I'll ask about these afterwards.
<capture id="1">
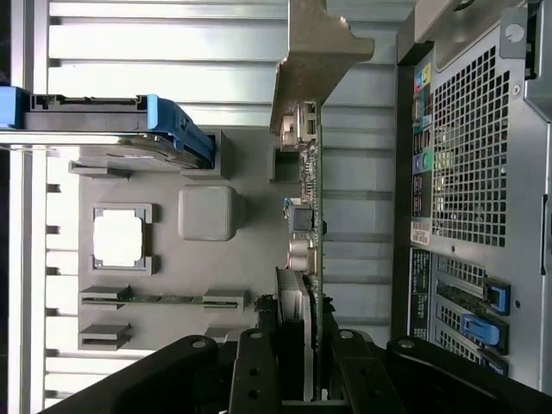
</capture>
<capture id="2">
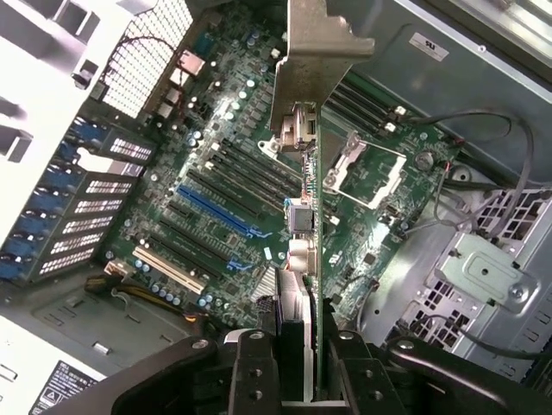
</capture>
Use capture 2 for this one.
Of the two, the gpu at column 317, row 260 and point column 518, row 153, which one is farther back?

Point column 518, row 153

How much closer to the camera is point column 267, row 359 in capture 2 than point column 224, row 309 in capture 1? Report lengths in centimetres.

20.1 centimetres

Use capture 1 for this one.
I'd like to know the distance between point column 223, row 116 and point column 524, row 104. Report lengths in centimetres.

Approximately 23.5 centimetres

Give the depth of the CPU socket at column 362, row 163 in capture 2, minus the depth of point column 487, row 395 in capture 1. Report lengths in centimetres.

29.6 centimetres

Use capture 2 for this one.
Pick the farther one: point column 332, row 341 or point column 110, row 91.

Point column 110, row 91

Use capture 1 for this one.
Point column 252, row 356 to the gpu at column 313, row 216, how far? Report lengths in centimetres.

Approximately 6.6 centimetres

